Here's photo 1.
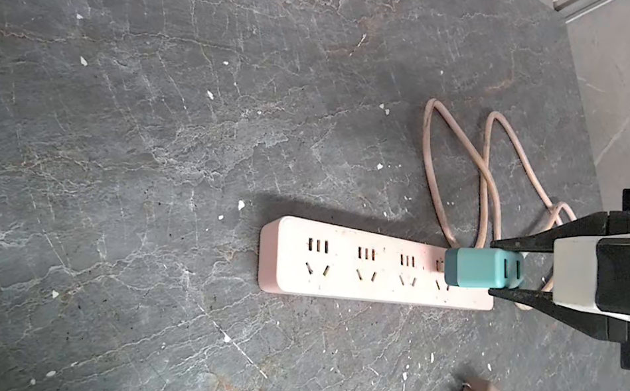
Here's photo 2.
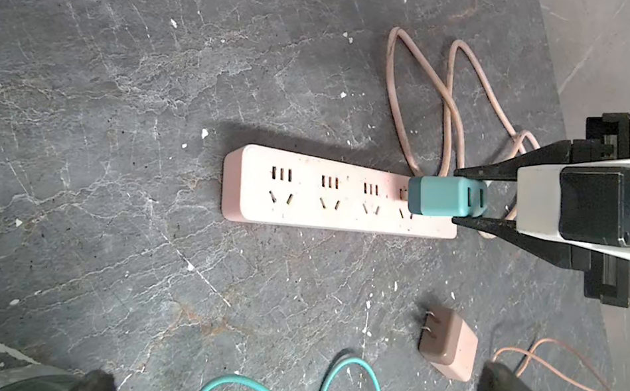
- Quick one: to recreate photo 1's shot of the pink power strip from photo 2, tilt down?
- no
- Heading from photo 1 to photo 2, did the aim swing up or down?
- down
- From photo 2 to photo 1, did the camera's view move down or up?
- up
